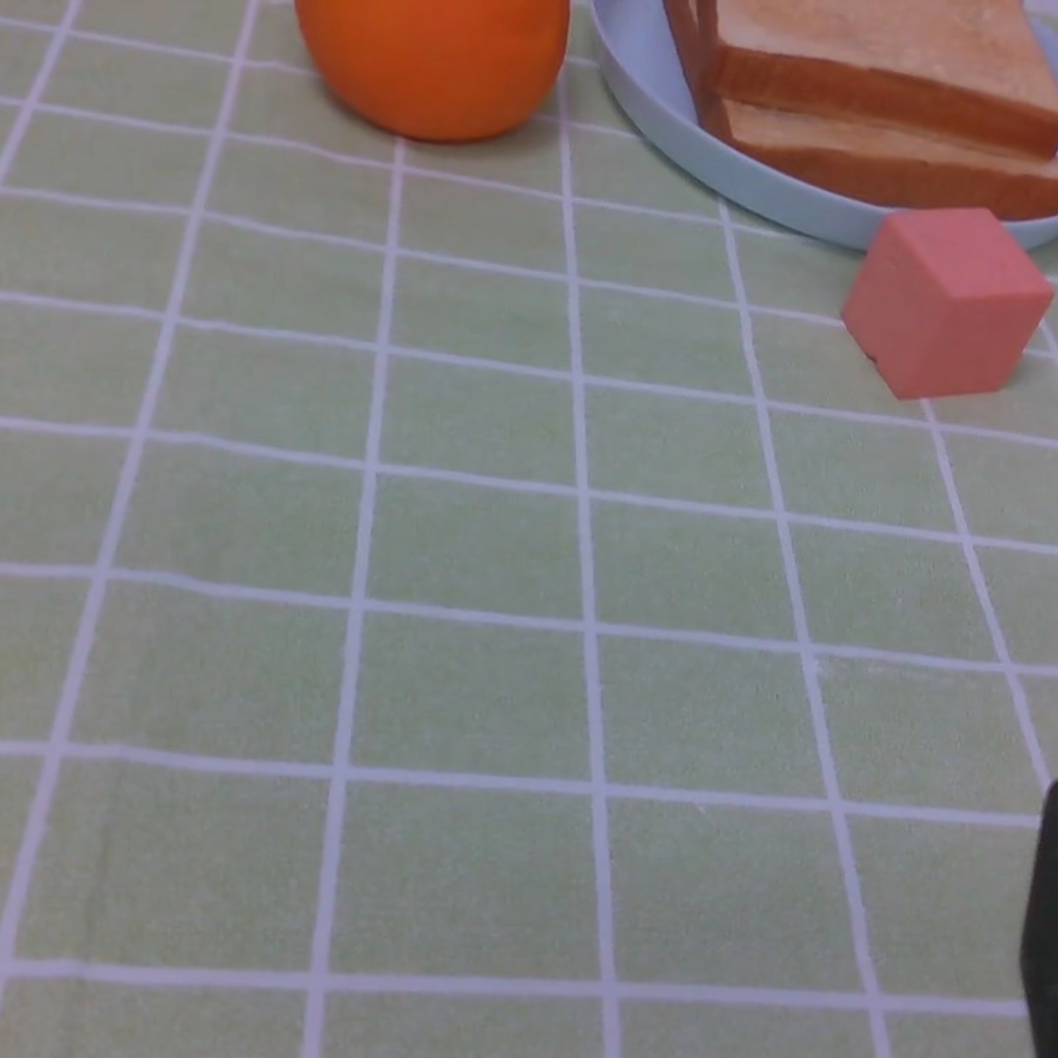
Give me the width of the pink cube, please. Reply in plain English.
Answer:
About 4.8 cm across.
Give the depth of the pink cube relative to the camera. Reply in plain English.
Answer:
Its depth is about 33.2 cm.
